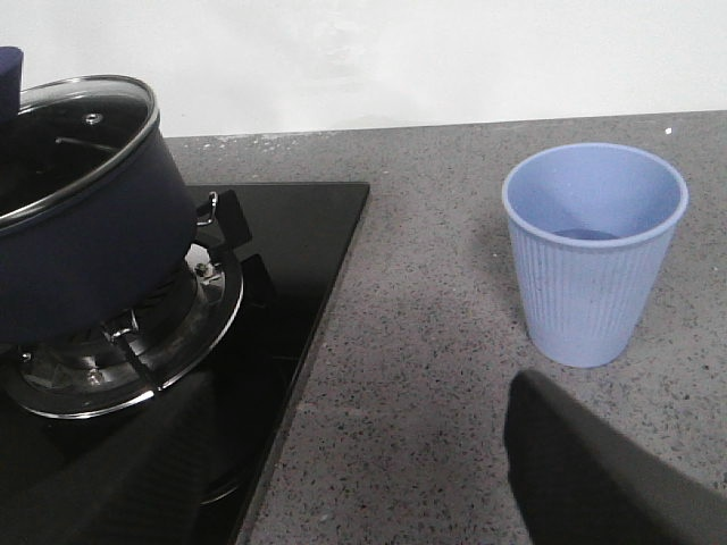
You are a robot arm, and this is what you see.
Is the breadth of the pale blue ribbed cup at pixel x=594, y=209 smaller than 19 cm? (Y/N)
Y

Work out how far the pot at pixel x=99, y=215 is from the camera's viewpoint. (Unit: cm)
29.4

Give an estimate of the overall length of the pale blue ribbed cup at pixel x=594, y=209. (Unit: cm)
11.7

